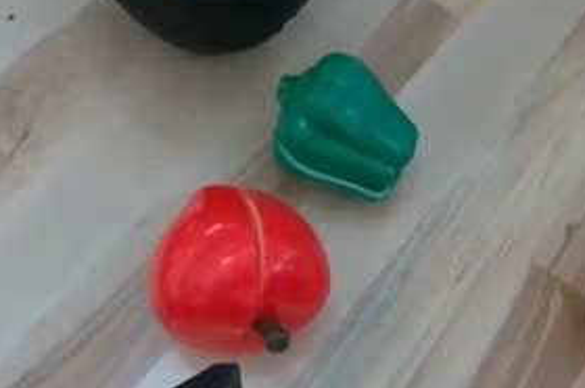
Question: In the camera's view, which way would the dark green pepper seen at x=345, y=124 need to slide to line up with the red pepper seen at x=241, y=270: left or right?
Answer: left

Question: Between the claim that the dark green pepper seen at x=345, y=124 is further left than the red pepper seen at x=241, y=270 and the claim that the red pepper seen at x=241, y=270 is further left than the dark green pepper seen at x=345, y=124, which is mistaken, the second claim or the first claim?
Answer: the first claim

